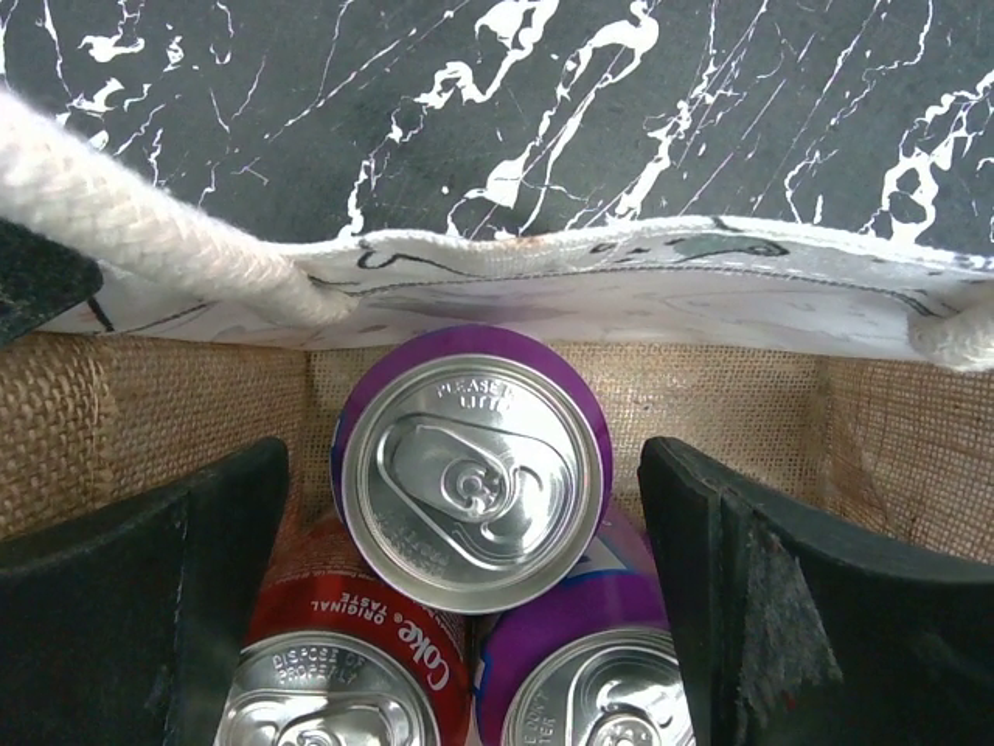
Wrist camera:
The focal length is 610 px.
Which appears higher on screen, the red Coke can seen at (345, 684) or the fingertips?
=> the fingertips
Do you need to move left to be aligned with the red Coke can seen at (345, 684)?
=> yes
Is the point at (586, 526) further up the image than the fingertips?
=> no
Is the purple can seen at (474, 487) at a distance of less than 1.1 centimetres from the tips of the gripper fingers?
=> no
